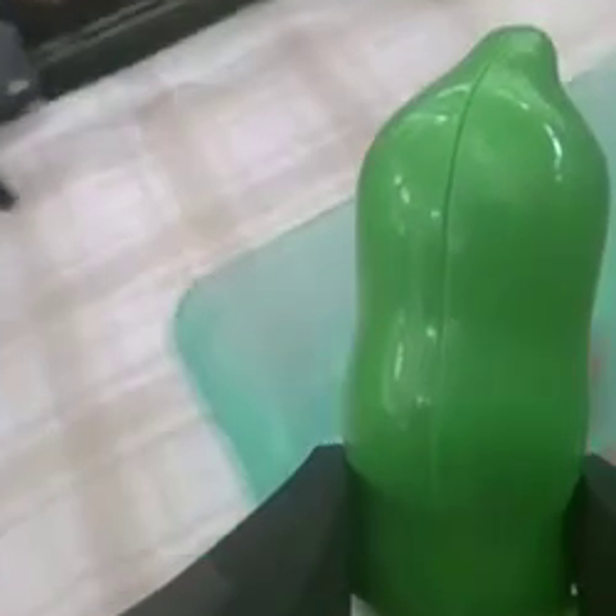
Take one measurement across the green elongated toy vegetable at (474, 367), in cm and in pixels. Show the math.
Actual span ≈ 2.9 cm
Edges: (351, 360), (587, 374)
Span in the image = √((587 - 351)² + (374 - 360)²) = 236 px
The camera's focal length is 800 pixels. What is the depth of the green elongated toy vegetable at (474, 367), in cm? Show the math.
Distance from the camera = focal length · actual span / span in the image = 800 · 2.9 / 236 = 9.8 cm
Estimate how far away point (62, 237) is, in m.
0.359
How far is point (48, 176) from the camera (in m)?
0.382
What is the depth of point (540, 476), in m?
0.095
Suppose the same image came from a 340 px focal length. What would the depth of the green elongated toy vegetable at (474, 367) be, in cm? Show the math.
Distance from the camera = focal length · actual span / span in the image = 340 · 2.9 / 236 = 4.2 cm
